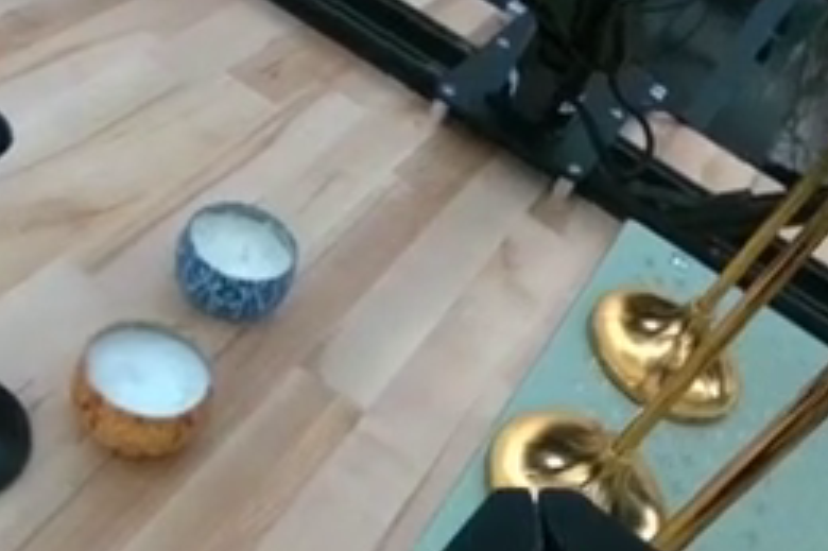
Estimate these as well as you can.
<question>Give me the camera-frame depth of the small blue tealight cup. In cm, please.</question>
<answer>That's 56.4 cm.</answer>
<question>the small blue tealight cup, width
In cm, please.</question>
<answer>That'd be about 6.3 cm.</answer>
